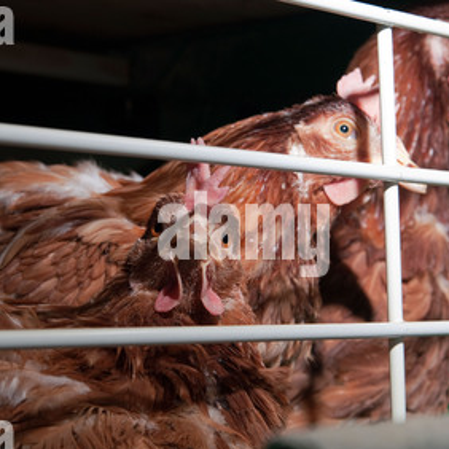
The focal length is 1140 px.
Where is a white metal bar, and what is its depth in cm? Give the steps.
Location: (390, 220)
Endpoints: (381, 26), (400, 421)
Span in the image = sqrt((400 - 381)**2 + (421 - 26)**2) = 395 px
Actual span ~ 20.0 cm
Distance = focal length * actual span / span in the image = 1140 * 20.0 / 395 = 57.7 cm
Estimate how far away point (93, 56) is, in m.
0.720
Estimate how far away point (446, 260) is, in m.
0.798
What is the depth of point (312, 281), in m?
0.708
